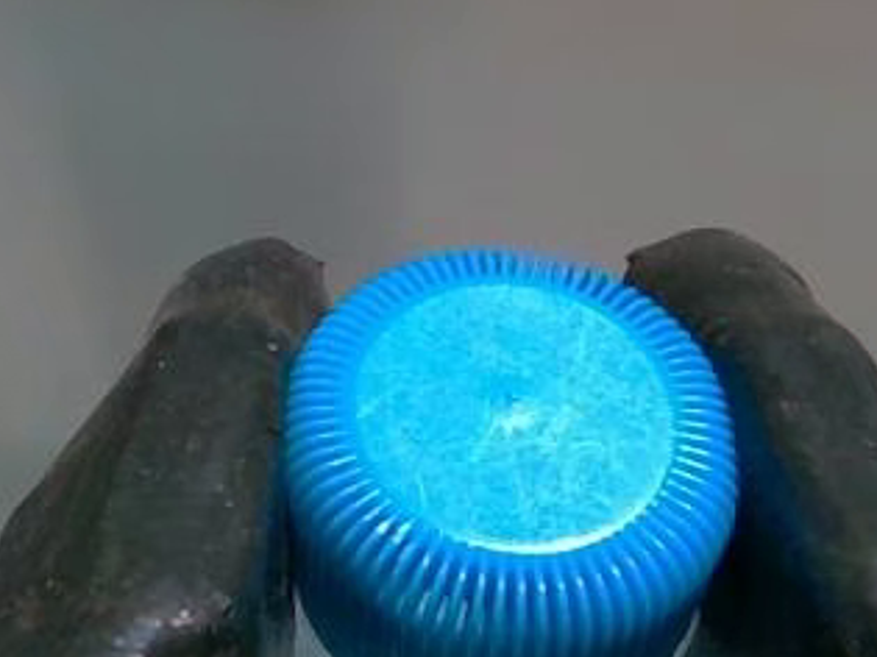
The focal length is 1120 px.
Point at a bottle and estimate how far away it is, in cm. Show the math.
Location: (510, 483)
Endpoints: (294, 565), (709, 574)
Span in pixels = √((709 − 294)² + (574 − 565)²) = 415 px
Actual span ≈ 2.6 cm
Distance = focal length × actual span ÷ span in pixels = 1120 × 2.6 ÷ 415 = 7.0 cm
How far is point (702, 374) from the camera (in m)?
0.07
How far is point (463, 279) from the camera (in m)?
0.08
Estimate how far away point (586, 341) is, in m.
0.07
